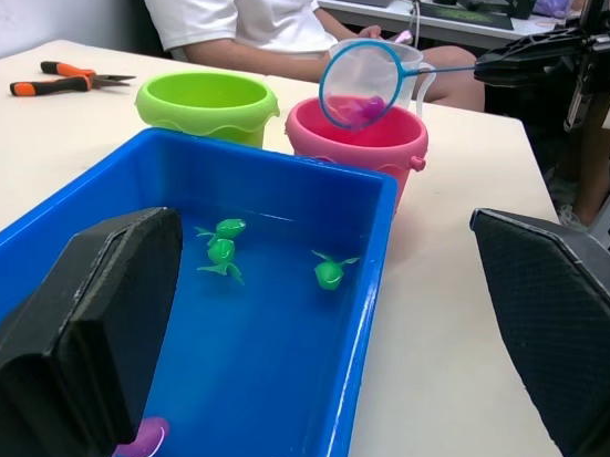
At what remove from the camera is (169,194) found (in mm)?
330

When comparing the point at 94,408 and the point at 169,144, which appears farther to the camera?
the point at 169,144

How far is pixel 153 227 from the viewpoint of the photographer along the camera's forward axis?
0.077 meters

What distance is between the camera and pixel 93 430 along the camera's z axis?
0.061m

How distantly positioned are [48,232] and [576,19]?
39.2 centimetres

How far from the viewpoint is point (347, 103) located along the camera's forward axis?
34.7cm

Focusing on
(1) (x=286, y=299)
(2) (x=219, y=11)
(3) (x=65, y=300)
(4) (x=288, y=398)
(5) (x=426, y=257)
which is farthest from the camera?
(2) (x=219, y=11)

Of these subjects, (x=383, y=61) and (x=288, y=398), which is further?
(x=383, y=61)

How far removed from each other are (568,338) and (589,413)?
0.011 metres

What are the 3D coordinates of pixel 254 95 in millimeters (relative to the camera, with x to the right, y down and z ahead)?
(-45, -116, 378)

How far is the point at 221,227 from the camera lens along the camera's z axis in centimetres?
31.2

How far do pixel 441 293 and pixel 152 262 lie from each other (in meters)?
0.275

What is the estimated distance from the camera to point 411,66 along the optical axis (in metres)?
0.370

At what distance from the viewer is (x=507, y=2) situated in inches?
50.46

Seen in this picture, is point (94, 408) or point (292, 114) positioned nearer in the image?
point (94, 408)

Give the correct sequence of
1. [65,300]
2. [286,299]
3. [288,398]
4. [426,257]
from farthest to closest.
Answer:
[426,257], [286,299], [288,398], [65,300]

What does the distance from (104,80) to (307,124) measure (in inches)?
15.06

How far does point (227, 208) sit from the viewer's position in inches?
12.75

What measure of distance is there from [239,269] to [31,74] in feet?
1.710

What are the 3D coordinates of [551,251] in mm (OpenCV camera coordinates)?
(41, 4, 71)

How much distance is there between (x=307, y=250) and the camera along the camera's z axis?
0.317 meters

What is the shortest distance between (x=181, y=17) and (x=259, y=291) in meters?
0.677

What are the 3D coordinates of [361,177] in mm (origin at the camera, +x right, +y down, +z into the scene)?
(37, -34, 291)
